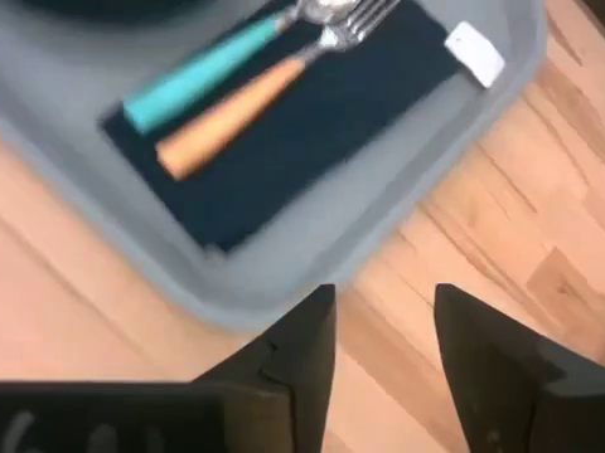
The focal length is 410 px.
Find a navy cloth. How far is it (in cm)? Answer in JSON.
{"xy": [363, 83], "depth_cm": 28.9}
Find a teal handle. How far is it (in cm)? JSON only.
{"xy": [156, 105], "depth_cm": 24.9}
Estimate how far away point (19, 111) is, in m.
0.239
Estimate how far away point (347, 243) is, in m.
0.279
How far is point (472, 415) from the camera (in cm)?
8.2
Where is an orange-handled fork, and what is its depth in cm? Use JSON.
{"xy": [192, 146], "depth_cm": 25.2}
